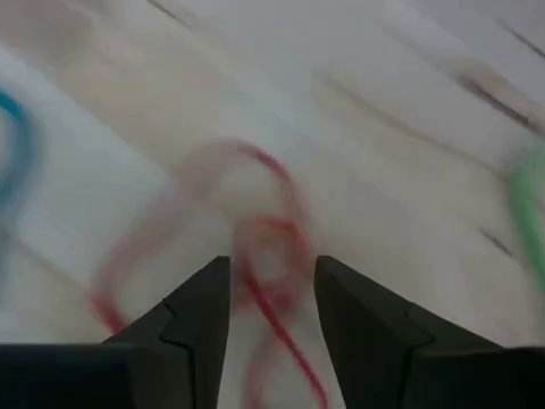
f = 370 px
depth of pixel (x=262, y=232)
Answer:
About 11.1 centimetres.
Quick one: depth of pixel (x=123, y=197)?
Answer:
About 10.6 centimetres.
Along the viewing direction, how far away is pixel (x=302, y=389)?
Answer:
About 11.2 centimetres.
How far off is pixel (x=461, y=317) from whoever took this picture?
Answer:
About 11.8 centimetres.
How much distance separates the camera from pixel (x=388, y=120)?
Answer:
About 11.6 centimetres.
